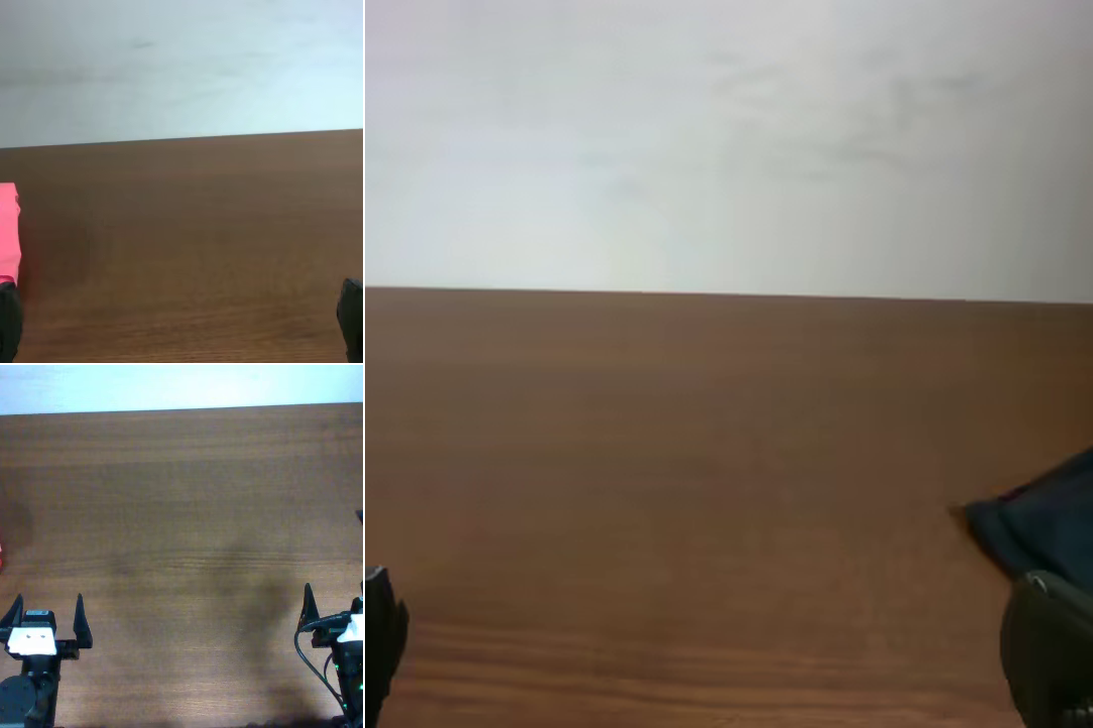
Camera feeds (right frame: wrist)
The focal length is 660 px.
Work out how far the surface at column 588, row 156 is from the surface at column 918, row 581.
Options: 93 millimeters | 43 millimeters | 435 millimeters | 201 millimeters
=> 435 millimeters
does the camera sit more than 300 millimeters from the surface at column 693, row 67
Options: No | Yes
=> Yes
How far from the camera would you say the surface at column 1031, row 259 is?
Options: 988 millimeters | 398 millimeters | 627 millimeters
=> 627 millimeters
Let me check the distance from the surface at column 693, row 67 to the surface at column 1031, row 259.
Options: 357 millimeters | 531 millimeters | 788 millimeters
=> 357 millimeters
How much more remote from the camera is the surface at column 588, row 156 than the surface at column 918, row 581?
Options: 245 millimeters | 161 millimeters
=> 245 millimeters
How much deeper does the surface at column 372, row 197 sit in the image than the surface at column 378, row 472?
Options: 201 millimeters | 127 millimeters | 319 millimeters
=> 201 millimeters
